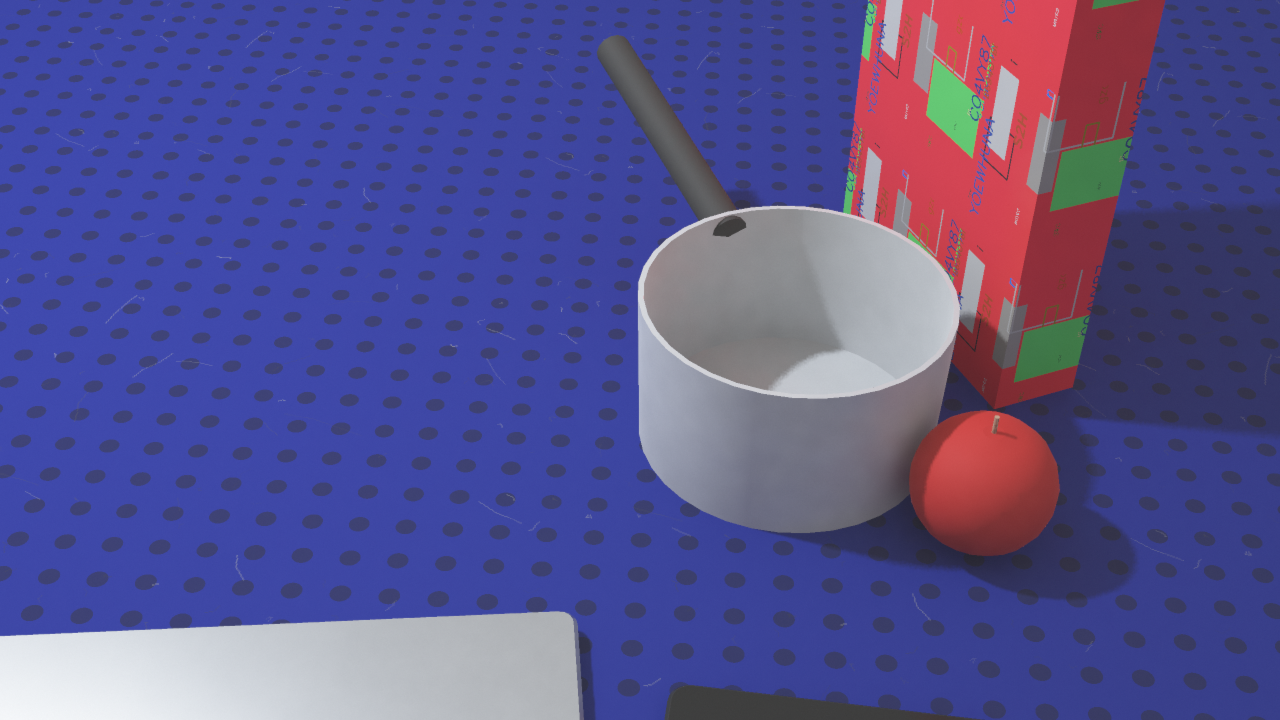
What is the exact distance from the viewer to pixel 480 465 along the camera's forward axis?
2.987ft

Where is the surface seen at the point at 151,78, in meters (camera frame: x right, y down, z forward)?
(-0.363, -0.209, 1.232)

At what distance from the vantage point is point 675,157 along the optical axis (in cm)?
97.0

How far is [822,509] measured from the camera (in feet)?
2.837

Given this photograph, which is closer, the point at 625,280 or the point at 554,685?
the point at 554,685

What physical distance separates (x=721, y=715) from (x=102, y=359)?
0.441 meters

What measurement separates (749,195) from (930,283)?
0.792 ft

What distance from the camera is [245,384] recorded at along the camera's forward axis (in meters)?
0.960

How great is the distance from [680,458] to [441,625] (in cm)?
15.8

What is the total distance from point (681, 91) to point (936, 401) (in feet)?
1.451

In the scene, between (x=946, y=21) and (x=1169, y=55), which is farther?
(x=1169, y=55)

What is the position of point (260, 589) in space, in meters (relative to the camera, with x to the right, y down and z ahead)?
(-0.191, 0.116, 0.836)

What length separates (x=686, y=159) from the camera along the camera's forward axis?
966mm

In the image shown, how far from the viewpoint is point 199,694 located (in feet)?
2.518

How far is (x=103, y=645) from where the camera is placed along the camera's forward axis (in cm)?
78.9

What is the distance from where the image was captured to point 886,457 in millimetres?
857
